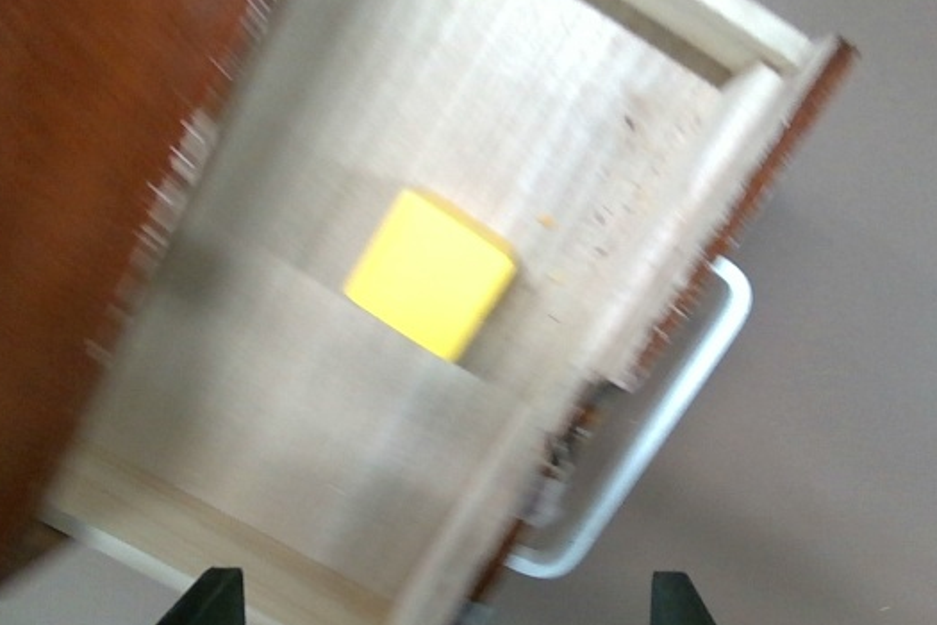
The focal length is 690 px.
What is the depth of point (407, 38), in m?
0.289
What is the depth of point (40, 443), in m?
0.249
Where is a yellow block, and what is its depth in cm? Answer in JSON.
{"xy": [434, 270], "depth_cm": 26.9}
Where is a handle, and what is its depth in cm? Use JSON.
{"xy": [548, 563], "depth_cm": 31.9}
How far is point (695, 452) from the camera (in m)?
0.446
